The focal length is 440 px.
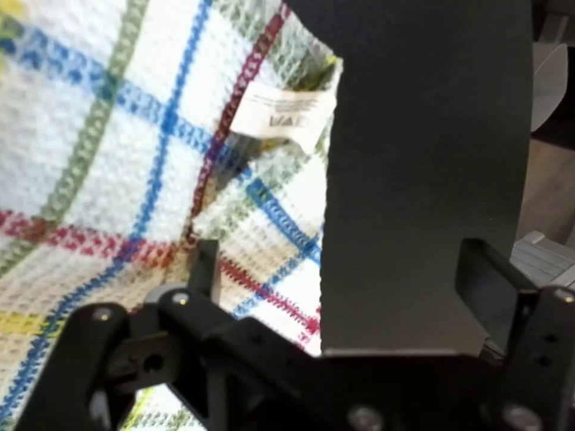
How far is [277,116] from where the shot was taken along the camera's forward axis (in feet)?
0.552

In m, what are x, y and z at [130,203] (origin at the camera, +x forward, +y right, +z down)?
(0.140, -0.051, -0.004)

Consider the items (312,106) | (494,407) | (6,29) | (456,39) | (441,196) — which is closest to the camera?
(494,407)

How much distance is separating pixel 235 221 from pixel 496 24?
0.645ft

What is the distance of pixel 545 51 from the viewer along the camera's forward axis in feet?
4.059

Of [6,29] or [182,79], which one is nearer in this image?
[6,29]

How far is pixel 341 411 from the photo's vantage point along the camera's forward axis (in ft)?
0.234

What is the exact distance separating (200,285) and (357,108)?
124mm

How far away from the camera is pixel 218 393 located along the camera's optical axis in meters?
0.096

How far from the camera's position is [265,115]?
167 mm

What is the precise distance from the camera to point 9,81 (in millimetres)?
106

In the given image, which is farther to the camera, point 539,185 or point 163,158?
point 539,185

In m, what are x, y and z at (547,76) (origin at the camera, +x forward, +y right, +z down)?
(1.253, 0.707, -0.380)

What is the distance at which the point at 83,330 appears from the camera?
0.098m

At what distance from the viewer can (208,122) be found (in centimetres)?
15.5

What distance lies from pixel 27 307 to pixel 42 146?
0.056 m

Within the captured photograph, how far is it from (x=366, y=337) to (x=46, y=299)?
0.737ft

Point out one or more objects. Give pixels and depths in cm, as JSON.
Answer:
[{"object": "white label", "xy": [286, 117], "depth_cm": 16.8}, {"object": "towel", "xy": [263, 239], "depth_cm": 18.8}]
